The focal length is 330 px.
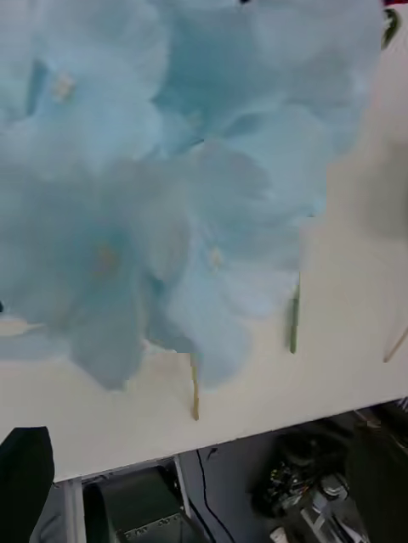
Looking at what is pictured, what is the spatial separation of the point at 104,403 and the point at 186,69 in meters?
0.222

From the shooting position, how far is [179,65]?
0.164 metres

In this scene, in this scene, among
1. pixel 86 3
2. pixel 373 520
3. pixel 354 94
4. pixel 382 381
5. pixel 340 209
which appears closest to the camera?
pixel 373 520

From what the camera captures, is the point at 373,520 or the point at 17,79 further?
the point at 17,79

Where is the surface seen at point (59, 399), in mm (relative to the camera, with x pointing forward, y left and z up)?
(223, 96, -86)

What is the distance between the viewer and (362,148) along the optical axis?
24.4cm

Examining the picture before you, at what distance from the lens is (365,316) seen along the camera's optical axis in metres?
0.355

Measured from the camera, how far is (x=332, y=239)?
0.903 ft

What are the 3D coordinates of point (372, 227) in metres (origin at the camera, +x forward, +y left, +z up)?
(0.292, -0.150, 0.039)

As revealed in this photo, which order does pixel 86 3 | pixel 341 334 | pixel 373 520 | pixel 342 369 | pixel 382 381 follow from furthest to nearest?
pixel 382 381 → pixel 342 369 → pixel 341 334 → pixel 86 3 → pixel 373 520

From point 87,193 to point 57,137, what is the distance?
0.028 meters

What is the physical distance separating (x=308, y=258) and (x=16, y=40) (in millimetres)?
229

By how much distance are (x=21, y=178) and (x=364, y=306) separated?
328 millimetres

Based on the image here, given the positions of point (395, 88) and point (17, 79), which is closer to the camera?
point (17, 79)

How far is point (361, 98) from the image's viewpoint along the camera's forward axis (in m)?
0.223

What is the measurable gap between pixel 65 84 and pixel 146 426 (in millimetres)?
249

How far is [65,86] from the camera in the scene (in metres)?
0.144

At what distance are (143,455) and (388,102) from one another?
1.125 feet

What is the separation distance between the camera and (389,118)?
24.3cm

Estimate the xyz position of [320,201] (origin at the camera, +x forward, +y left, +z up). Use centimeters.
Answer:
(24.8, -8.8, 5.2)

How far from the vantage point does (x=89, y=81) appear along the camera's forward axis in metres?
0.148

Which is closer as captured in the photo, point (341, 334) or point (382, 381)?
point (341, 334)

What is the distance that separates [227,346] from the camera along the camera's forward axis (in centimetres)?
27.6
